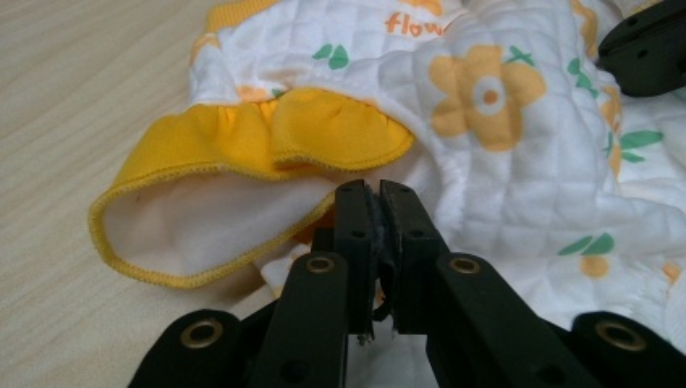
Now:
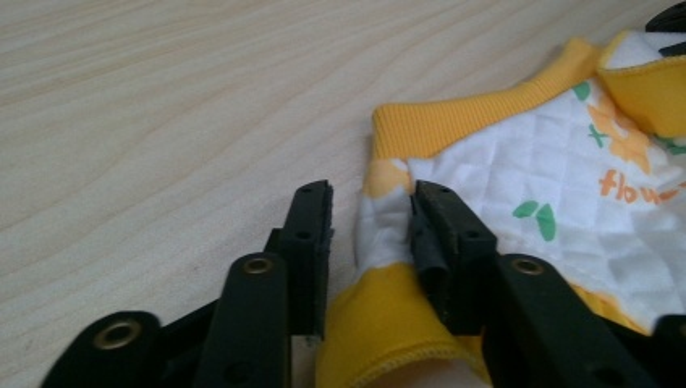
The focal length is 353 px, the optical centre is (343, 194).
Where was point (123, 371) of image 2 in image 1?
on the gripper
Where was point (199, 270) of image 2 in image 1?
[58, 186]
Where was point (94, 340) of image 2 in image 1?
on the gripper
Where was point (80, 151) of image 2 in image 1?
out of view
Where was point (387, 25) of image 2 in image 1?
out of view
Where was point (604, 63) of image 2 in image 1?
out of view
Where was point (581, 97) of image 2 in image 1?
out of view
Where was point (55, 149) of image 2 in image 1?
out of view
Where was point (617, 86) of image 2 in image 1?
out of view
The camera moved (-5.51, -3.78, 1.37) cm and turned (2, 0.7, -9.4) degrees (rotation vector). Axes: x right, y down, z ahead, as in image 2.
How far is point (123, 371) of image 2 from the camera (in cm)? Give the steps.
Same point in image 1: it moves with the camera, so can't triangulate
Depth ≈ 5.1 cm
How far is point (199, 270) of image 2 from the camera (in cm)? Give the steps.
Same point in image 1: (58, 186)
Lens distortion: small
With the camera's turn undone = (58, 186) rotated by (-2, -0.7, 9.4) degrees = (56, 151)
Parallax in x = 56 - 199 = -143 px
Pixels from centre = 56 - 343 = -287 px
Depth = (focal length · move right - pixels from centre · move ahead) / parallax = (353 · (-5.51) - (-287) · 1.37) / (-143) = (-1945.03 - (-393.19)) / (-143) = -1551.84 / (-143) = 10.9 cm
